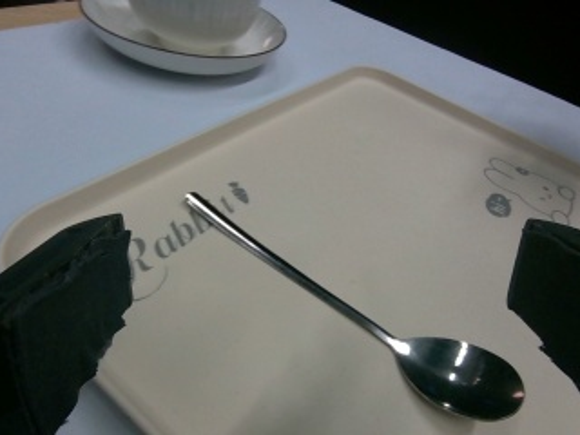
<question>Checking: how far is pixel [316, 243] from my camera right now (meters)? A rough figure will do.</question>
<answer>About 0.22 m.</answer>
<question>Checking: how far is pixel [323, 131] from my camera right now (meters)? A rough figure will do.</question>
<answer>About 0.31 m.</answer>
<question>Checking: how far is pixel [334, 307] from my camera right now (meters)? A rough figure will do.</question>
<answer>About 0.19 m.</answer>
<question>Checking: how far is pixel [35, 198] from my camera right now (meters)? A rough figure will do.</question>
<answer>About 0.20 m.</answer>
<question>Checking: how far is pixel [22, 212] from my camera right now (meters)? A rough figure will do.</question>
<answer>About 0.19 m.</answer>
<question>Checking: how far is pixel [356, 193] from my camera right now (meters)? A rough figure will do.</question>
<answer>About 0.27 m.</answer>
